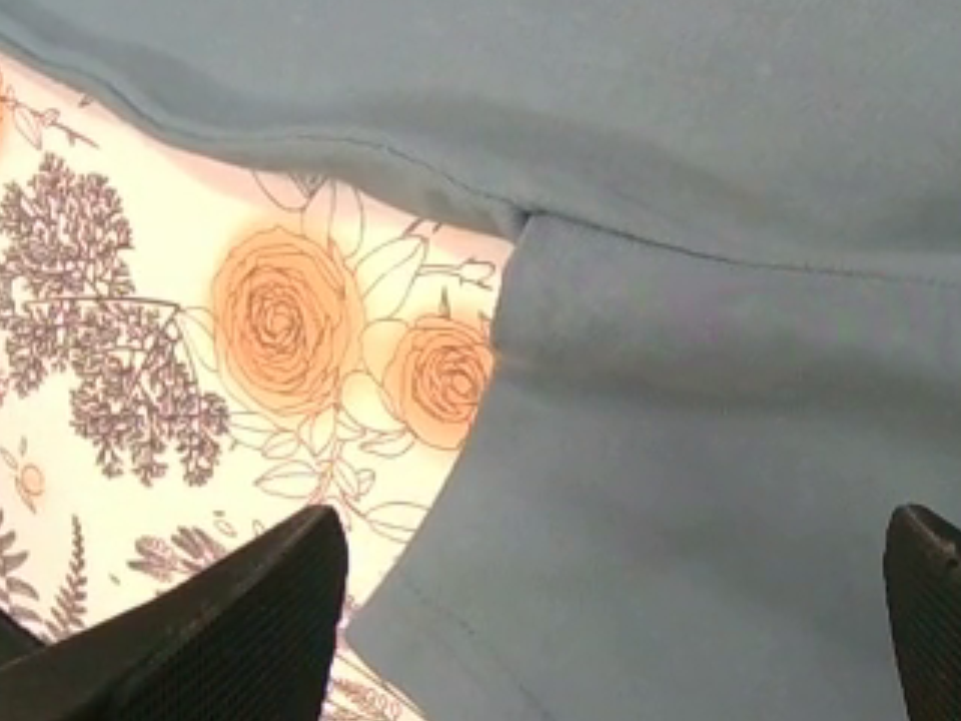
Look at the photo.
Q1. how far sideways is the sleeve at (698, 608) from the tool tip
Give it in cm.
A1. 1.5cm to the right

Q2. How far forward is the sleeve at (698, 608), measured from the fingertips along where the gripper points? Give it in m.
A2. 0.024m

